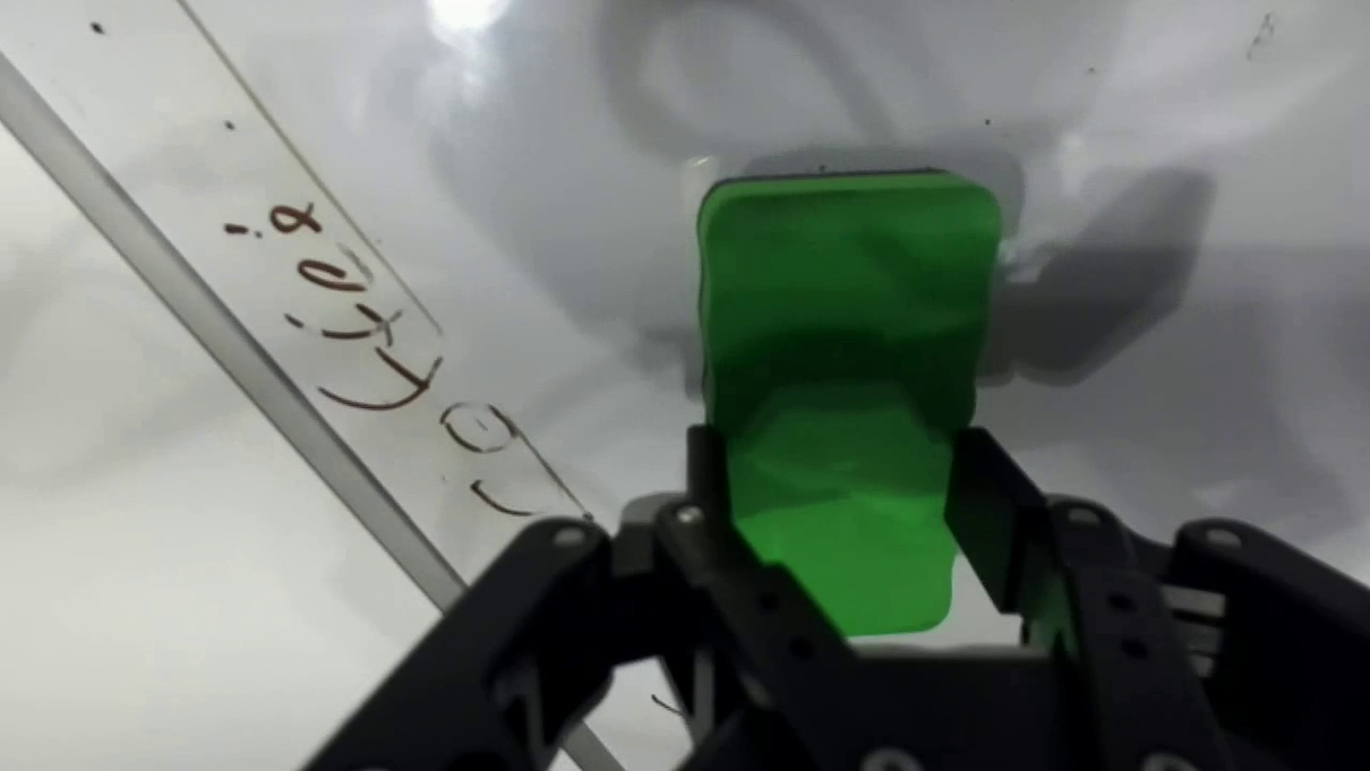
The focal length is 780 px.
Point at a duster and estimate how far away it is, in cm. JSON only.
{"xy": [852, 245], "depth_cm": 14.4}
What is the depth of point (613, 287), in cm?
18.7
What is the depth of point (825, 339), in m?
0.15
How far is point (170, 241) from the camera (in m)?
0.20
